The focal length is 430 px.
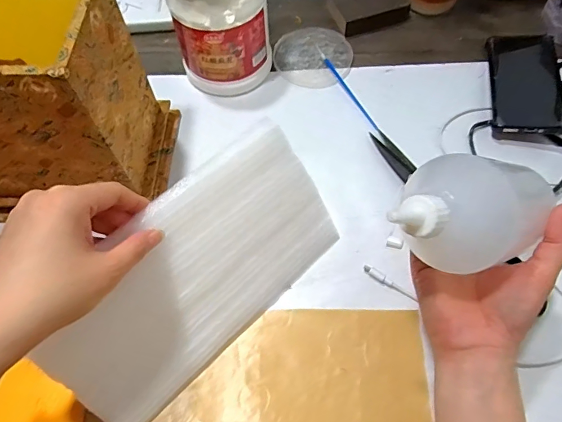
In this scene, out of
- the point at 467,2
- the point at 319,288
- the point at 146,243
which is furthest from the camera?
the point at 467,2

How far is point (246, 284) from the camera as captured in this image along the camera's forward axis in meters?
0.40

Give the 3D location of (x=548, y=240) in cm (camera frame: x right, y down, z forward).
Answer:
(19.4, 2.1, 30.9)

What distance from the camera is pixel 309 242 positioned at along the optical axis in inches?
16.87

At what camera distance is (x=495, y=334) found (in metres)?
0.29

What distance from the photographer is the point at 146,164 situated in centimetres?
45.7

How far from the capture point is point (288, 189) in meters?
0.40

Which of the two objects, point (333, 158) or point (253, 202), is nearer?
point (253, 202)

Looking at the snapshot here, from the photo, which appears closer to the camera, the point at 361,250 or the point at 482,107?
the point at 361,250

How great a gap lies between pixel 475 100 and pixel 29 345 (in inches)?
20.31

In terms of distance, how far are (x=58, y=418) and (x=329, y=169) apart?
1.190 feet

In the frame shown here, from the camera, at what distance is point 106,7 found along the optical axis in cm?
35.7

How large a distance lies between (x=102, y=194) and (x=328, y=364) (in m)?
0.25

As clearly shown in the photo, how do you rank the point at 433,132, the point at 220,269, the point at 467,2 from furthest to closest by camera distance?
the point at 467,2 > the point at 433,132 > the point at 220,269

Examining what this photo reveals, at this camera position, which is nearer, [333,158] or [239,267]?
[239,267]

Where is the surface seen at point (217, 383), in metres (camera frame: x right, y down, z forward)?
(-0.057, 0.154, 0.380)

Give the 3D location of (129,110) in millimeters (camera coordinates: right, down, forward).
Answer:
(-145, -96, 408)

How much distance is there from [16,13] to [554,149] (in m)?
0.58

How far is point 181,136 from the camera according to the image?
1.708ft

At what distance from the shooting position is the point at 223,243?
37.3 cm

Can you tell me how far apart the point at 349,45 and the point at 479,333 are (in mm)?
417

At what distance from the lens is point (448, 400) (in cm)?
29.4

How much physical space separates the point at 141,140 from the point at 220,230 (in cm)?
14.9
